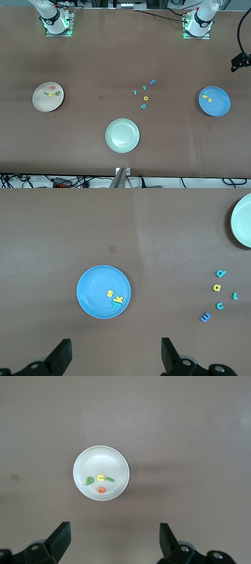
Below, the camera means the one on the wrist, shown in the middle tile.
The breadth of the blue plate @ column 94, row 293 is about 0.197 m.
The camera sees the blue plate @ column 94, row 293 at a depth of 0.575 m.
